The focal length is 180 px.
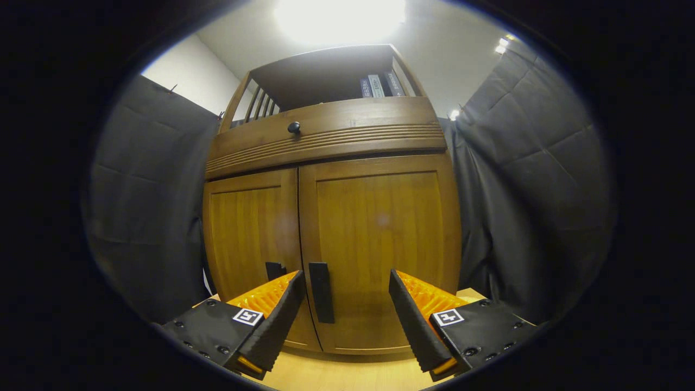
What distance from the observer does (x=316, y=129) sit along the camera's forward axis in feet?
1.026

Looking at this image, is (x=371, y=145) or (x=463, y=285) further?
(x=463, y=285)

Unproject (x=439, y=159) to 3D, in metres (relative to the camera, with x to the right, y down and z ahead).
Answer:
(0.158, -0.079, 0.269)

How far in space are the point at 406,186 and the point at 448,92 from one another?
1.682 m

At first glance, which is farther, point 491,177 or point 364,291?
point 491,177

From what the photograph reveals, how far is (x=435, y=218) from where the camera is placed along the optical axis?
26.2cm

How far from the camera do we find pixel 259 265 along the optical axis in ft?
0.973

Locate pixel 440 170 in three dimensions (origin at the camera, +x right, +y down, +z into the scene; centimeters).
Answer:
(15.7, -5.6, 26.8)

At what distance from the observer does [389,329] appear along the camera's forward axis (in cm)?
25.4

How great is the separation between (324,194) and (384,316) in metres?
0.285

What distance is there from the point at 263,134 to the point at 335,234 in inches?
11.18

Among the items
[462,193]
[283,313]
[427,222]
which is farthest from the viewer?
[462,193]

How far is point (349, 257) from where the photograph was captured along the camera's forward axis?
0.277 m

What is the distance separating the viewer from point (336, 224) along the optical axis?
285 mm

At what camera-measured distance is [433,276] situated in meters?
0.252

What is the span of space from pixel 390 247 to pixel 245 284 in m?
0.325

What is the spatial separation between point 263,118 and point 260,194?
0.212m

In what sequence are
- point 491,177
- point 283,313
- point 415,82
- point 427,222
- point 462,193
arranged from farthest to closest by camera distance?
point 462,193 > point 491,177 > point 415,82 > point 427,222 > point 283,313

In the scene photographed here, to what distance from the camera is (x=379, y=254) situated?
0.270 metres

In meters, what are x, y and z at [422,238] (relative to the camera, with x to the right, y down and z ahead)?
(0.120, 0.071, 0.262)

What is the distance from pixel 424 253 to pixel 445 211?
86mm

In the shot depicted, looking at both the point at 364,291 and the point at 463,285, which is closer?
the point at 364,291

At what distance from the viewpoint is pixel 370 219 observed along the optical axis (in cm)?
27.8
